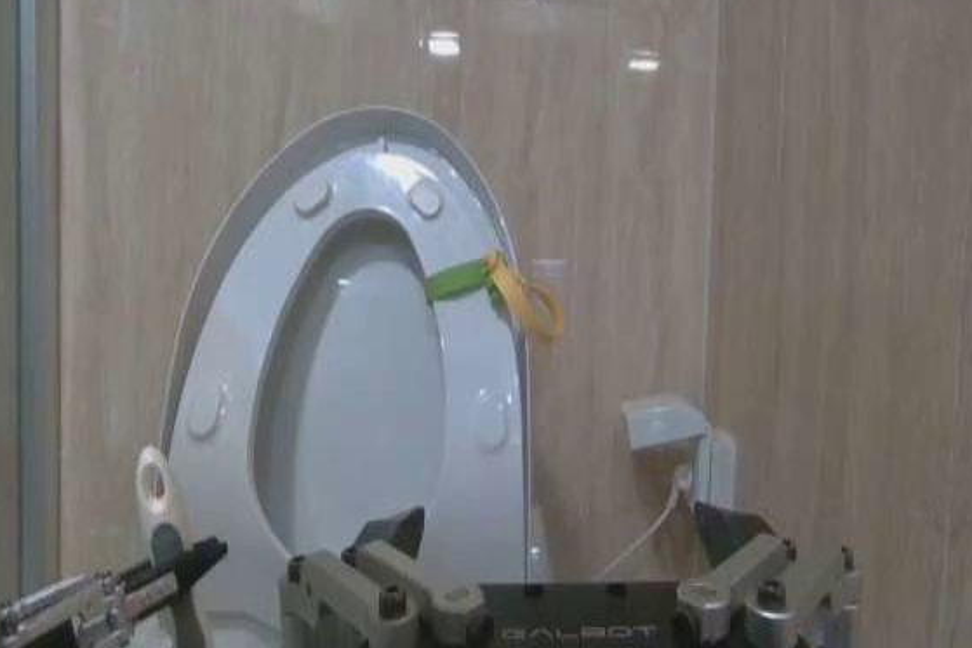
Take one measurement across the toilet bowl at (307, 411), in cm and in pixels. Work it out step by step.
Physical size ~ 37.9 cm
Opposite edges: (164, 443), (526, 364)
Size in the image = sqrt((526 - 164)**2 + (443 - 364)**2) = 371 px
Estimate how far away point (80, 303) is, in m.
0.884
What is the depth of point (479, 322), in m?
0.601
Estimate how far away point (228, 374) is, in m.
0.590
